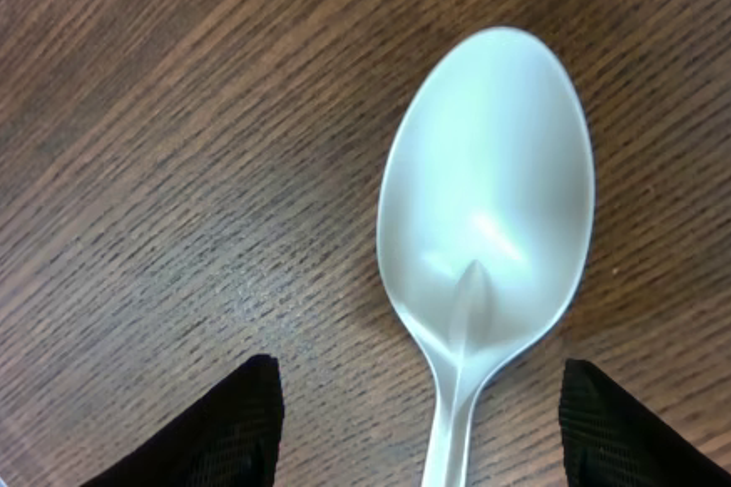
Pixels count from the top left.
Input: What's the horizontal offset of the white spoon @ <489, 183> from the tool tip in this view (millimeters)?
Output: Right by 13 millimeters
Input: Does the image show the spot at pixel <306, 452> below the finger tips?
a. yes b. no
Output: a. yes
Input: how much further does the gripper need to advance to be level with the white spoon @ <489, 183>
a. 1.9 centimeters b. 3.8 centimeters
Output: a. 1.9 centimeters
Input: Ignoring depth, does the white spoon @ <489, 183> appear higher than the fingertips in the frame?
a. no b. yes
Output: b. yes
